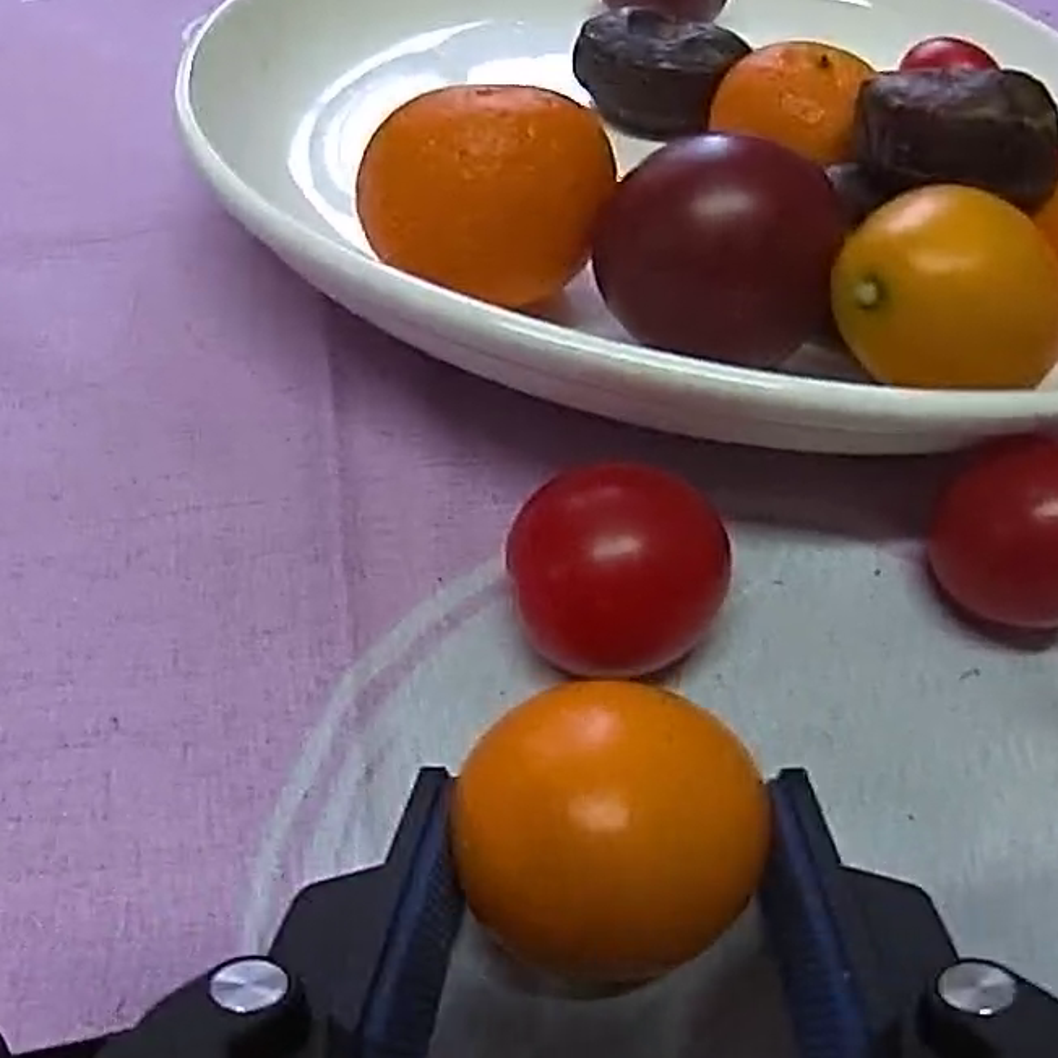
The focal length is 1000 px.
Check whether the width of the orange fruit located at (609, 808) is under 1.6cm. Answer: No
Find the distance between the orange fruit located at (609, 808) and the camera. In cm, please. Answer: 9.9
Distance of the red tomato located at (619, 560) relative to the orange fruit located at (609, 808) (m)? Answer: 0.039
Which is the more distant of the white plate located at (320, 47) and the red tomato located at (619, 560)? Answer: white plate
